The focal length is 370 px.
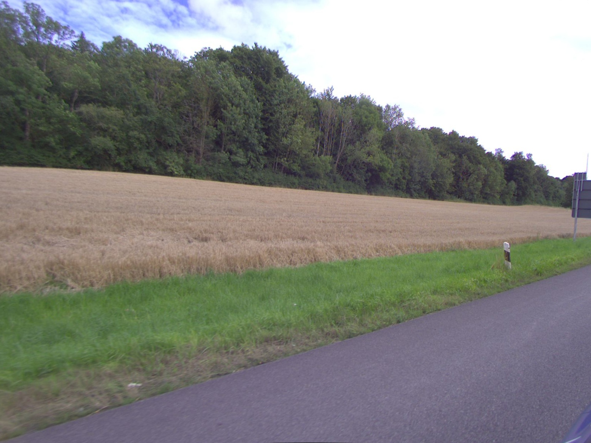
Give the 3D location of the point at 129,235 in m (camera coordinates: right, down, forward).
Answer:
(-5.29, 0.43, 11.97)

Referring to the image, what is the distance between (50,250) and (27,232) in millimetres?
3105

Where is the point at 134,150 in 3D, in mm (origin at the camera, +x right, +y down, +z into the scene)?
(-23096, -9779, 53634)

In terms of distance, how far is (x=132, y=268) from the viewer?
8.18 meters

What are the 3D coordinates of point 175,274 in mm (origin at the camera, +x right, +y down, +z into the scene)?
(-2742, 1156, 8529)

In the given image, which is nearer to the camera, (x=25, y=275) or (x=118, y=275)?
(x=25, y=275)

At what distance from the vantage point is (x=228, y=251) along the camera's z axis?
32.1 ft

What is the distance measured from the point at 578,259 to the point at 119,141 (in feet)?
182

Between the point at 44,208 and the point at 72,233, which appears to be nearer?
the point at 72,233

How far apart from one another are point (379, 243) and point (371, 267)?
354cm

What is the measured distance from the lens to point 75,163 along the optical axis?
50.0 meters

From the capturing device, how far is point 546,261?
33.8 feet

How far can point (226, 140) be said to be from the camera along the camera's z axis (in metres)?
65.0

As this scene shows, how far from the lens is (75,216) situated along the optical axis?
522 inches

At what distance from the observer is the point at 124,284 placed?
7.40 metres

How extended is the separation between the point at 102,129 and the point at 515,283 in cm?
5779

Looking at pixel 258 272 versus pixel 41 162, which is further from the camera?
pixel 41 162

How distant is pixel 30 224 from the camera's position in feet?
35.5

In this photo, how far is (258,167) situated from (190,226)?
56082mm

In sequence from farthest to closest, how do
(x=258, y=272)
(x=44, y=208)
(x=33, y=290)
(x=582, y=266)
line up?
(x=44, y=208) → (x=582, y=266) → (x=258, y=272) → (x=33, y=290)

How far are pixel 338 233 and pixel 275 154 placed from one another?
62.1 m

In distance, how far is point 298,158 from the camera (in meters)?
77.0

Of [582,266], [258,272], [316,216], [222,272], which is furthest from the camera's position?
[316,216]
